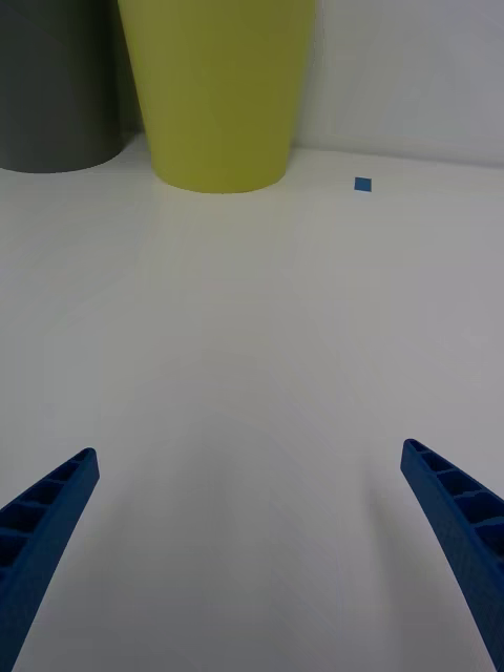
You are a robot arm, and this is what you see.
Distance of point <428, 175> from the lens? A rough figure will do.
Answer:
20 in
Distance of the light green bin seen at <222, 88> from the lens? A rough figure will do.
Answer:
14 in
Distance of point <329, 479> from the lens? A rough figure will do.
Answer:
8 in
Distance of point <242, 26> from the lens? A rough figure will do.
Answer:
13 in
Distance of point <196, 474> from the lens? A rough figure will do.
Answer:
8 in
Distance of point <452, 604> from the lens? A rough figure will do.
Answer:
6 in
